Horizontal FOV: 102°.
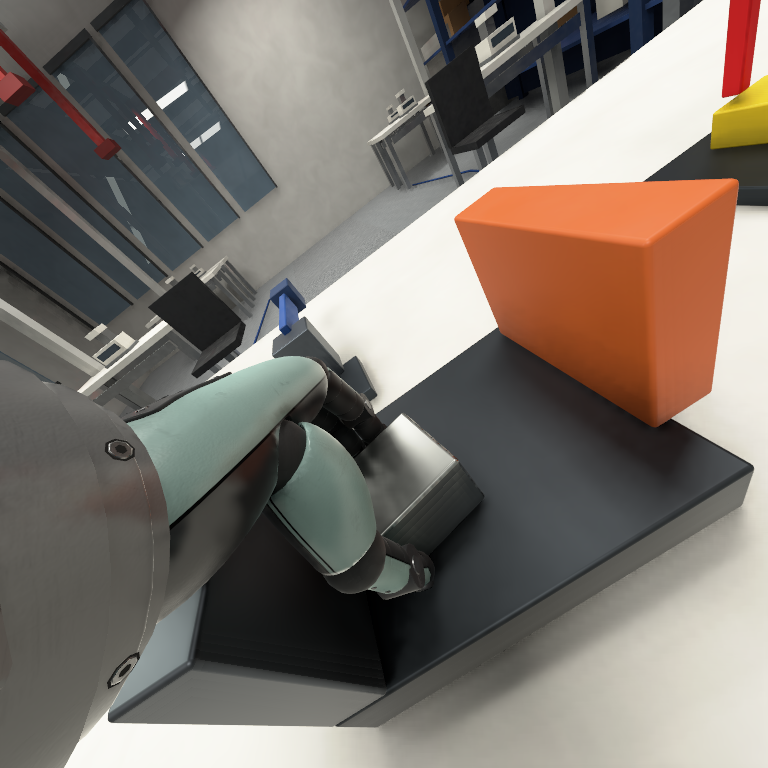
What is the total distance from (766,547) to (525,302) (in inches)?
5.60

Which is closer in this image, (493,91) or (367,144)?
(493,91)

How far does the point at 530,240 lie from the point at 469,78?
3.119 metres

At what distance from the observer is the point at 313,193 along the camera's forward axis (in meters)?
5.618

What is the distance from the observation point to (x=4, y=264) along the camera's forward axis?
4.914m

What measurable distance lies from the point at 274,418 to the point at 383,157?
5860 millimetres

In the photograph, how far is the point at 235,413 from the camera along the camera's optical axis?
2.92 inches

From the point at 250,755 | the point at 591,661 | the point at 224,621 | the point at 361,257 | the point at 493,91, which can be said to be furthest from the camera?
the point at 361,257

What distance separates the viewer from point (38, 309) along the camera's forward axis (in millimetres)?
5092

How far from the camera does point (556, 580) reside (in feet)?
0.408

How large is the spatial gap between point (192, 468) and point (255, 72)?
6.847m

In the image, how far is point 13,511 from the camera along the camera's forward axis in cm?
3.2

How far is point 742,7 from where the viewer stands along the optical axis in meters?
0.224

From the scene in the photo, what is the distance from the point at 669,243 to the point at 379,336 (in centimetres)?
34.1

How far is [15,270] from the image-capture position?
5016 mm

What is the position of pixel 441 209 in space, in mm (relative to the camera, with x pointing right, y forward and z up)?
(119, 638, 361)

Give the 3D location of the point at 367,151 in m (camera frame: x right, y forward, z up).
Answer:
(-0.296, 5.527, 4.166)

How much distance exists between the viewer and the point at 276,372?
0.335 ft

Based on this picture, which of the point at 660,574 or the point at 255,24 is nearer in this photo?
the point at 660,574

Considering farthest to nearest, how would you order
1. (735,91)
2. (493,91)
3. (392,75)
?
(392,75)
(493,91)
(735,91)

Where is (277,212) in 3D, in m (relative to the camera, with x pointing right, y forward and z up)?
(-1.937, 5.611, 3.120)

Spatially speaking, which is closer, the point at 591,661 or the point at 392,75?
the point at 591,661

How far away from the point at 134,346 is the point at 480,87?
138.91 inches
